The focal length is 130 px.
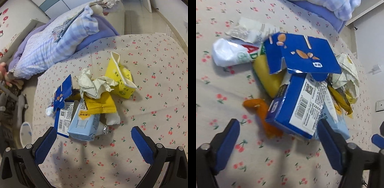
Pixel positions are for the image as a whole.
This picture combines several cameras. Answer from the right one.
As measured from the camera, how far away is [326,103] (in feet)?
0.56

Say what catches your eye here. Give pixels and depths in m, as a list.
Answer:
- orange scrap (262, 111): 0.154 m

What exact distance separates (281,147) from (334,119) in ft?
0.29

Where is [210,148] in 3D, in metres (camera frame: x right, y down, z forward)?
(-0.049, 0.036, 0.063)

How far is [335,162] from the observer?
0.07 m

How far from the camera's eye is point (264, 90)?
0.621 ft

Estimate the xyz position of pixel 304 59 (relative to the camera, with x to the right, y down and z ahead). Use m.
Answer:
(0.019, -0.045, 0.159)

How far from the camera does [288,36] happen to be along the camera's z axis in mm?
167

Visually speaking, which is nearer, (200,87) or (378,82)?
(200,87)

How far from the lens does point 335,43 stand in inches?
14.84

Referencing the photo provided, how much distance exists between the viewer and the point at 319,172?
0.699 feet

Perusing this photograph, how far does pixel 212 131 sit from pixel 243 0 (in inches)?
10.58

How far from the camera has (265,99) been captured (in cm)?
18.6

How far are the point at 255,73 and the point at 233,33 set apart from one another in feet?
0.23

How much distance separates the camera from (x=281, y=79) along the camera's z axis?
0.16 metres

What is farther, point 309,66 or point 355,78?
point 355,78

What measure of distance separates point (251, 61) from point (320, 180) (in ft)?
0.85

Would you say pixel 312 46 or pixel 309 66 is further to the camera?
pixel 312 46
